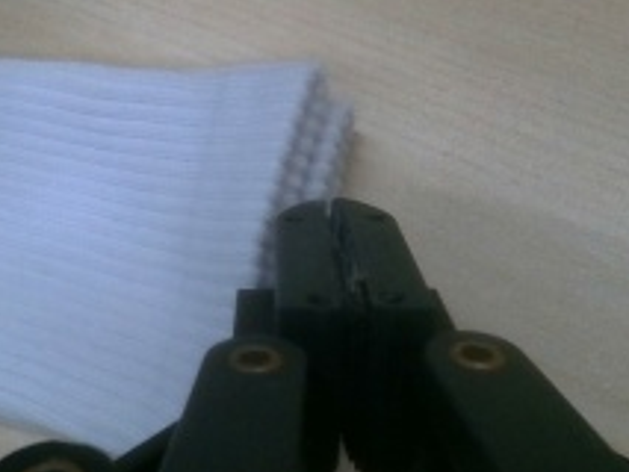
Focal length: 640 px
Operator: Can you estimate how far the surface at (x=51, y=417) is from the surface at (x=414, y=205)? Answer in metres. Reply in plain English.
Robot: Somewhere around 0.075 m.
Operator: how far away is the surface at (x=621, y=269) from the camera in this shot
Answer in metres. Reply in plain English.
Robot: The camera is 0.116 m from the surface at (x=621, y=269).
Operator: Straight-line distance, the surface at (x=39, y=202) to the surface at (x=621, y=269)? Answer in metres. Reply in plain English.
Robot: ~0.113 m
Operator: distance camera the surface at (x=414, y=205)
Answer in metres. Reply in plain English.
Robot: I'd say 0.123 m.
Operator: What is the distance between the camera and the surface at (x=51, y=417)? Answer in metres. Reply in plain English.
Robot: It's 0.107 m away.
Operator: What distance is there between the surface at (x=503, y=101) and the surface at (x=556, y=275)? Answer in metres. Reply in plain English.
Robot: Approximately 0.034 m.
Operator: What's the depth to the surface at (x=39, y=202)? Answer in metres. Reply in plain English.
Robot: The camera is 0.132 m from the surface at (x=39, y=202).
Operator: What is the distance between the camera and the surface at (x=556, y=275)? Answer in metres. Reply in plain English.
Robot: It's about 0.118 m away.
